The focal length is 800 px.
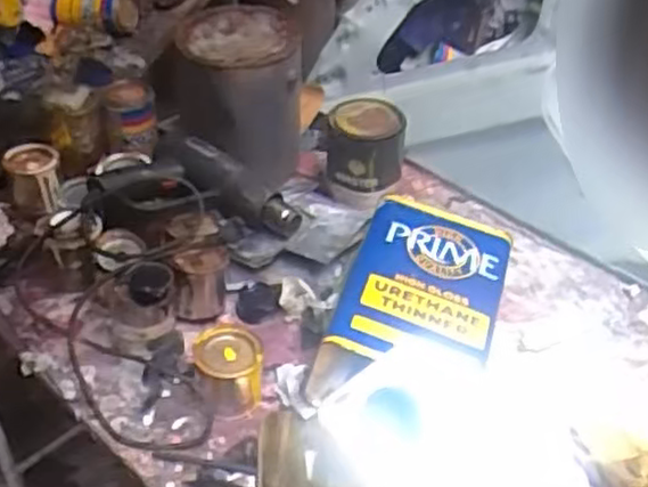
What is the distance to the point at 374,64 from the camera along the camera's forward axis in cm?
184.4

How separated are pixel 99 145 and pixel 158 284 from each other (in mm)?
335

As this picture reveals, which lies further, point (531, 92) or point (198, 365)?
point (531, 92)

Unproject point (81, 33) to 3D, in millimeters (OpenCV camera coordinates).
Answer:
(-445, -384, 1465)

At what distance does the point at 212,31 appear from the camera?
1091mm

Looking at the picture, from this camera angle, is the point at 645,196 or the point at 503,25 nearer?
the point at 503,25

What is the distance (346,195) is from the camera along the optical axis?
1098 mm

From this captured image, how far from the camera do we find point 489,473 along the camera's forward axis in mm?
833

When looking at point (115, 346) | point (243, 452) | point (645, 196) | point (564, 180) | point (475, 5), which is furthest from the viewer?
point (645, 196)

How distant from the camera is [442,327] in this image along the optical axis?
81.7 centimetres

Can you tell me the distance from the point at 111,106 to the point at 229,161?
0.20 m

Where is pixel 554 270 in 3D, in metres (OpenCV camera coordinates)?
(0.296, 0.035, 1.027)

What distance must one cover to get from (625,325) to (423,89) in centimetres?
86.3

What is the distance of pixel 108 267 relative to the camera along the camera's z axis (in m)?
0.95

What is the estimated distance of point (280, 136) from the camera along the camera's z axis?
3.775 feet

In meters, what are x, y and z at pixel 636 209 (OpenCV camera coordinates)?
(0.787, -0.086, 2.014)

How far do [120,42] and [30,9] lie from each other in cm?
20.2

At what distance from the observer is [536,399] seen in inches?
34.37

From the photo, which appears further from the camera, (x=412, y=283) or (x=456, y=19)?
(x=456, y=19)

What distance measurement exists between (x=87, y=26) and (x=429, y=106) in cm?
69.7

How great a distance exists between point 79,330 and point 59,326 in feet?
0.09

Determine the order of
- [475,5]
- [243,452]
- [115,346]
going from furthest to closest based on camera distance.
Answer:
[475,5] → [115,346] → [243,452]

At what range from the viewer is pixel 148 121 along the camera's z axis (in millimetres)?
1136
